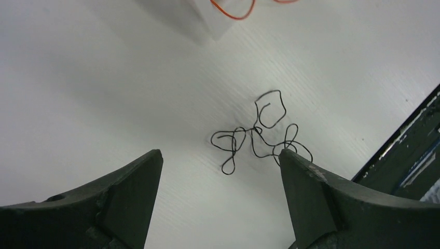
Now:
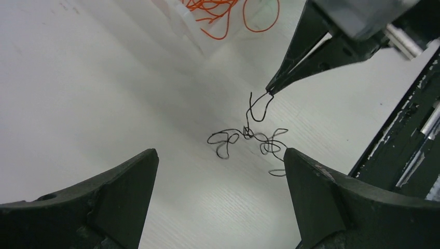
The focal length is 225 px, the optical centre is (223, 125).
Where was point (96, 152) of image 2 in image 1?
[73, 154]
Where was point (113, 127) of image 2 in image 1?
[93, 123]
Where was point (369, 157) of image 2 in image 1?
[381, 158]
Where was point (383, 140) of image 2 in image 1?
[399, 139]
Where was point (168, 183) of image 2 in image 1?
[163, 187]
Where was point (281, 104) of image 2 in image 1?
[298, 98]
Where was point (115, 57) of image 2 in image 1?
[87, 28]
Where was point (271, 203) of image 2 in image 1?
[274, 204]
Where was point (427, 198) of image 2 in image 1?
[425, 196]
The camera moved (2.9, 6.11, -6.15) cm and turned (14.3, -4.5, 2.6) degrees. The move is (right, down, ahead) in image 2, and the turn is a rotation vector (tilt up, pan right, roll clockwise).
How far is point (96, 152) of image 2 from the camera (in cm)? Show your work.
Same point in image 1: (73, 154)
Lens distortion: small
Corrected for the turn = (73, 154) rotated by (-14.3, 4.5, -2.6) degrees = (91, 218)
Disparity in y = 218 - 152 = 66 px
Pixels from centre = 218 - 125 = 93 px
Depth = (focal length * move down - pixels from centre * move ahead) / disparity = (225 * 6.11 - 93 * (-6.15)) / 66 = (1374.75 - (-571.95)) / 66 = 1946.7 / 66 = 29.5 cm
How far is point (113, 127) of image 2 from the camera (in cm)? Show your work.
Same point in image 1: (93, 123)
Lens distortion: small
Corrected for the turn = (93, 123) rotated by (-14.3, 4.5, -2.6) degrees = (113, 185)
Disparity in y = 185 - 127 = 58 px
Pixels from centre = 185 - 125 = 60 px
Depth = (focal length * move down - pixels from centre * move ahead) / disparity = (225 * 6.11 - 60 * (-6.15)) / 58 = (1374.75 - (-369)) / 58 = 1743.75 / 58 = 30.1 cm
